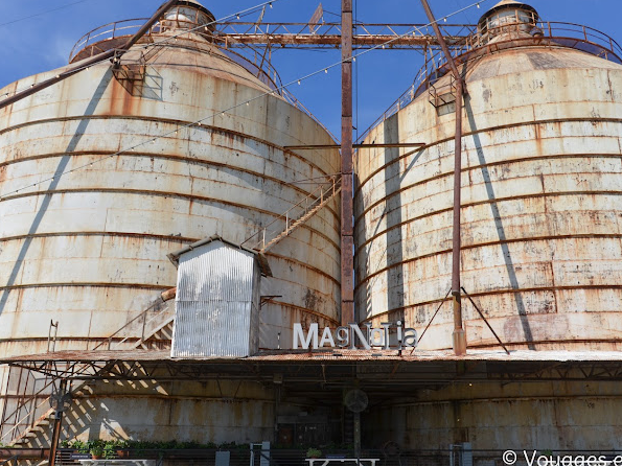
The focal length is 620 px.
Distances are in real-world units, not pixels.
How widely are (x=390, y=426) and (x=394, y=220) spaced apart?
8.72 metres

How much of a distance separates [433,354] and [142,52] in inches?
712

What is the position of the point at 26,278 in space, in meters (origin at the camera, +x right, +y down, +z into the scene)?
(-10.29, 1.64, 22.97)

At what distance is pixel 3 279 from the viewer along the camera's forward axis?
2324 cm

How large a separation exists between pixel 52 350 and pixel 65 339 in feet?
1.86

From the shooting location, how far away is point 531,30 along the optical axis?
104ft

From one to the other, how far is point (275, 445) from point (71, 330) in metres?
8.29

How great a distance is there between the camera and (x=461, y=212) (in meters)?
24.6

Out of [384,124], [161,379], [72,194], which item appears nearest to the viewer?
[161,379]

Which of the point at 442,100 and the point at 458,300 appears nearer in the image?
the point at 458,300

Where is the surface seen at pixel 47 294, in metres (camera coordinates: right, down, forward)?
(-9.39, 2.18, 22.61)

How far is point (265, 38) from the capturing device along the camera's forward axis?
35343 mm

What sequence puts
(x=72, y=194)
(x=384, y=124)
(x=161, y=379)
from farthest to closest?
(x=384, y=124)
(x=72, y=194)
(x=161, y=379)

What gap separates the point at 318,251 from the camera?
27.7 meters

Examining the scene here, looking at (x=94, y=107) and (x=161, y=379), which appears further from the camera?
(x=94, y=107)

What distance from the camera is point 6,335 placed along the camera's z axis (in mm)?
22398

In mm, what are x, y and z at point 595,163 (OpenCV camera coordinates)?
(10713, -2619, 23070)

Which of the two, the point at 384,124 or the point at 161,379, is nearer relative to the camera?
the point at 161,379

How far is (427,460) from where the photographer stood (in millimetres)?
23243

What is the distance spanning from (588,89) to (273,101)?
42.7 feet

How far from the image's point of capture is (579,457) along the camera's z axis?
1996cm

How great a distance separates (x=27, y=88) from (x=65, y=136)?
3.61m

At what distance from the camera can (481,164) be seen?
969 inches
